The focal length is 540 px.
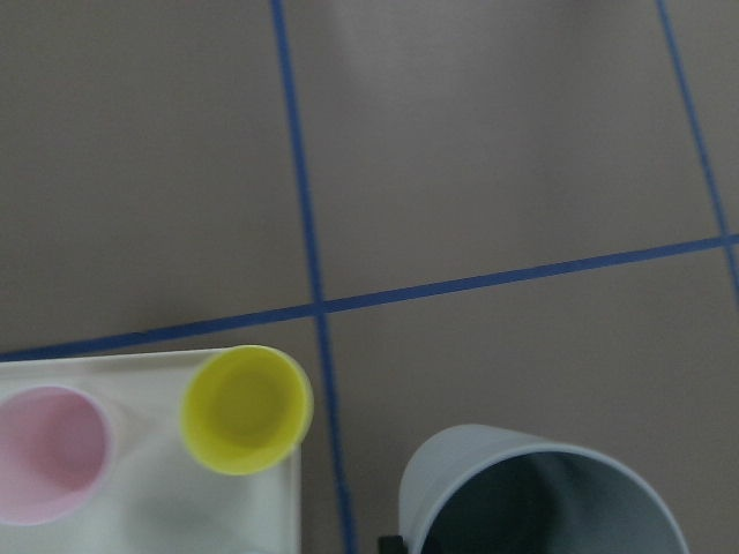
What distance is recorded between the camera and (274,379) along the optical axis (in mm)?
385

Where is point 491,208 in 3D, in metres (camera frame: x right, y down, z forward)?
(0.107, -0.064, 0.475)

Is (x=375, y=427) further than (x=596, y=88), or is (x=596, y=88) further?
(x=596, y=88)

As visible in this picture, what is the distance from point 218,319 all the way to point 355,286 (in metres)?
0.110

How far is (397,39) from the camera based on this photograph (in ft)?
1.594

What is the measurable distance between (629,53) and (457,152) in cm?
22.2

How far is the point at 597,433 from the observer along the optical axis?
1.502 ft

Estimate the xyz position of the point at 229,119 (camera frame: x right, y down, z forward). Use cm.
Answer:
(-11.6, -13.2, 44.1)

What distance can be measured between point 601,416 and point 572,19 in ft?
1.251

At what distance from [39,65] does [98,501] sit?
1.094 ft

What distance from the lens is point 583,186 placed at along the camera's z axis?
498mm

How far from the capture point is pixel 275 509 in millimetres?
389

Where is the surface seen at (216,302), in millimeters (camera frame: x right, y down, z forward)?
(-118, 18, 413)

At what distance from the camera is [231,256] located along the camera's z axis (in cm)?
42.2

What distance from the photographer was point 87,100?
0.421m

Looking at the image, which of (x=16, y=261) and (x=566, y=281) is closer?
(x=16, y=261)

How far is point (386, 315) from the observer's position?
0.439m

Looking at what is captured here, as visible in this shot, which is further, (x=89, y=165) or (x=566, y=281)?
(x=566, y=281)

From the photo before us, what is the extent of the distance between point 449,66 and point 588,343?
10.97 inches

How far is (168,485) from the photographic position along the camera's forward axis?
1.248 ft

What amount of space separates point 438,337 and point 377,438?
0.310 feet

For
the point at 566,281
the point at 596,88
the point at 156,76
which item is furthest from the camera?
the point at 596,88

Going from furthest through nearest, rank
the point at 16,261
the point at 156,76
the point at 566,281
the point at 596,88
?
the point at 596,88 → the point at 566,281 → the point at 156,76 → the point at 16,261
